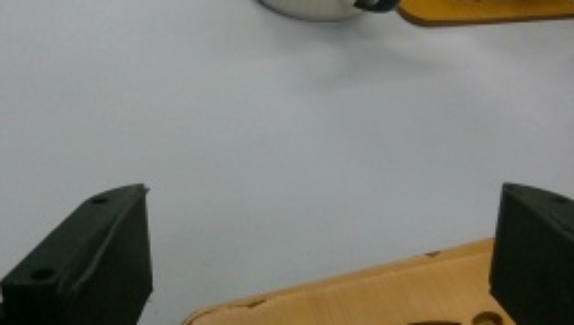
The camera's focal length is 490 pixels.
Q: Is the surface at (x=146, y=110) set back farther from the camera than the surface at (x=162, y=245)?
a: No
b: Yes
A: b
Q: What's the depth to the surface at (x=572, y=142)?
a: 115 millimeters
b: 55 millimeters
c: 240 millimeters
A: c
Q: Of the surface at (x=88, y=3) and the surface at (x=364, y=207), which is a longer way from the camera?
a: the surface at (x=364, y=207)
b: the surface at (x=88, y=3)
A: b
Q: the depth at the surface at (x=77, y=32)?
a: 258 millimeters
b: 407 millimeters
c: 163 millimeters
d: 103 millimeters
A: a
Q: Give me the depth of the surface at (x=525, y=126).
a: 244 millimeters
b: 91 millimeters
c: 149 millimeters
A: a
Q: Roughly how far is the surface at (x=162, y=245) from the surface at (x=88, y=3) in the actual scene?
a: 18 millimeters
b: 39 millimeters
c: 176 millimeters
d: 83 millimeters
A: c
